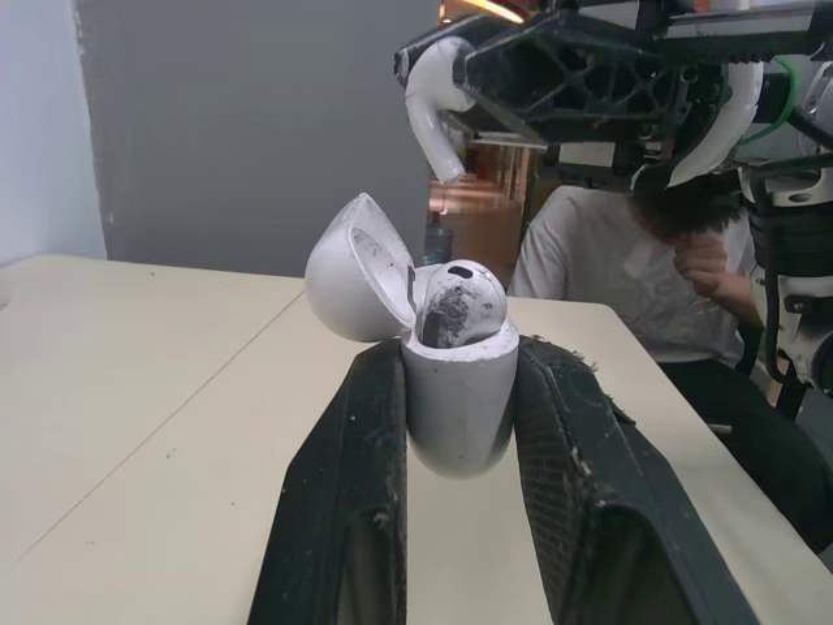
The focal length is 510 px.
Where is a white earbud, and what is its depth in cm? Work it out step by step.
Pixel: (464, 313)
Opposite edges: (424, 304), (505, 304)
Size in pixels = 505 − 424 = 81 px
Physical size ≈ 1.3 cm
Depth = focal length × physical size / size in pixels = 510 × 1.3 / 81 = 8.2 cm
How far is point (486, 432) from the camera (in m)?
0.085
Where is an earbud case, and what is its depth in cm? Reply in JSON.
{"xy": [366, 289], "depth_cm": 8.5}
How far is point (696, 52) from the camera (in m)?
0.121
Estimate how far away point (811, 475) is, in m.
0.813
